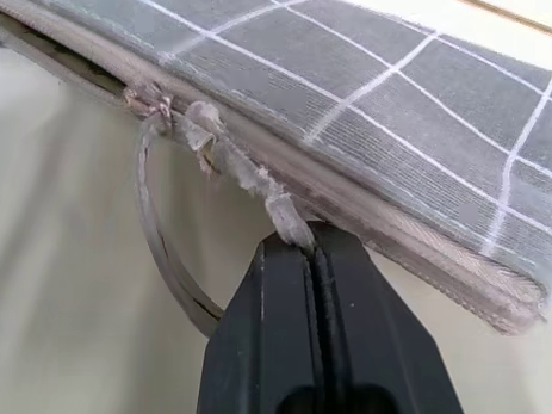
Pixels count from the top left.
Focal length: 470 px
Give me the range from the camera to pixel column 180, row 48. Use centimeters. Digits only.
10.4

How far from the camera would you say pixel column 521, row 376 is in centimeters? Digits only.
12.2

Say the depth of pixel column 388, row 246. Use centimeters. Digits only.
9.0

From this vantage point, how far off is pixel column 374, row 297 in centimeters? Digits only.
6.8

